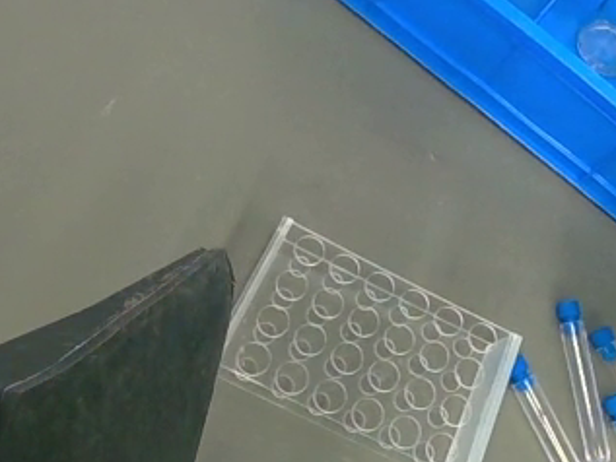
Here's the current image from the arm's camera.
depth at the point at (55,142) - 40 cm
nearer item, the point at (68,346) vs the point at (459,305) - the point at (68,346)
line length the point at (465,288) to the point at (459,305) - 1 cm
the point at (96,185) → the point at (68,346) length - 30 cm
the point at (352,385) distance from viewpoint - 38 cm
